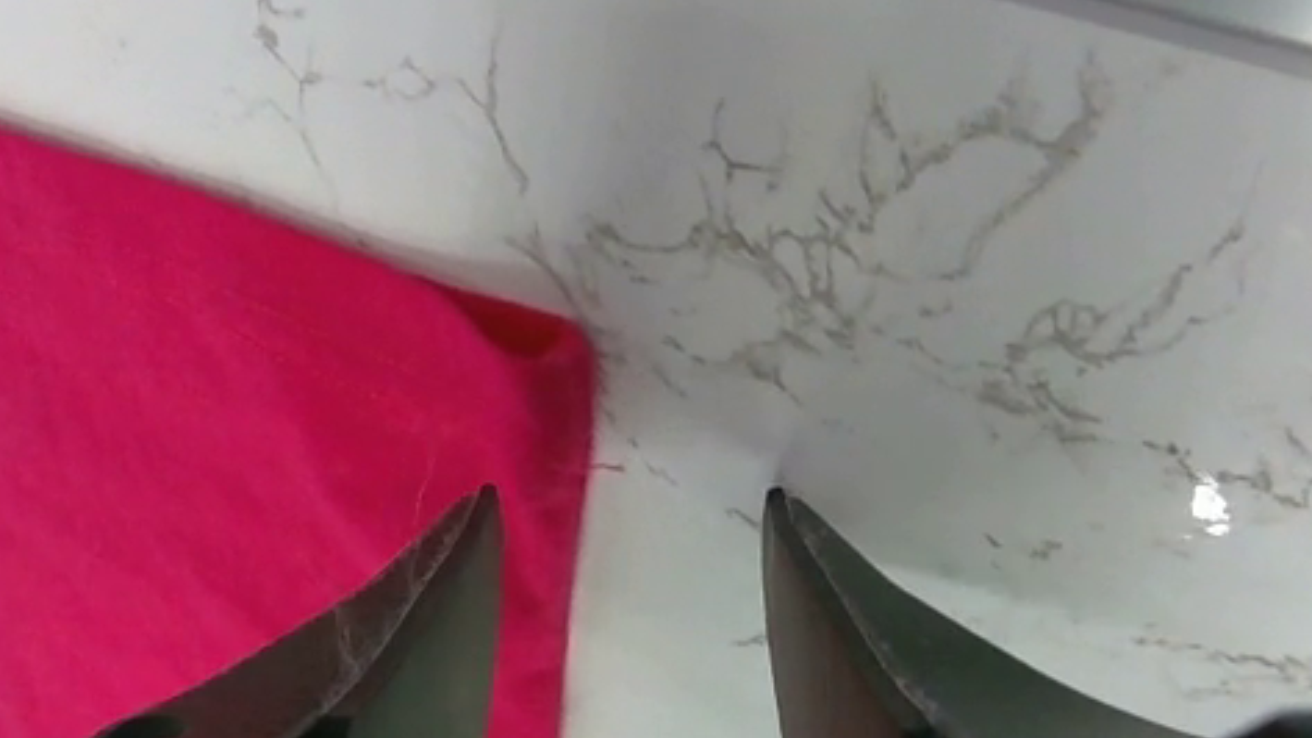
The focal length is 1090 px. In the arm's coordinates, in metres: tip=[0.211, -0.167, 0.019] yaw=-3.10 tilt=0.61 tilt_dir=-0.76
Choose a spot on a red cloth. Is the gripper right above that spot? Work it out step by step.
Red cloth: at (104, 423)
Where the gripper would land: (663, 485)
Offset right in the picture ≈ -0.116 m
Offset up in the picture ≈ -0.014 m, ignoring height (the point only appears above the landing spot because of the viewpoint)
Picture right, in the arm's axes = (cos(yaw), sin(yaw)) = (cos(-3.10), sin(-3.10)) = (-0.999, -0.042)
Picture up, in the arm's axes = (-sin(yaw), cos(yaw)) = (0.042, -0.999)
Move = offset right × picture right + offset up × picture up = -0.116 × (-0.999, -0.042) + (-0.014) × (0.042, -0.999) = (0.115, 0.019) m
New position = tip + move = (0.211, -0.167) + (0.115, 0.019) = (0.326, -0.148) m
Distance to move = √(0.115² + 0.019²) = 0.117 m
Lined up (within 0.02 m)? 0.117 ≥ 0.02, so no
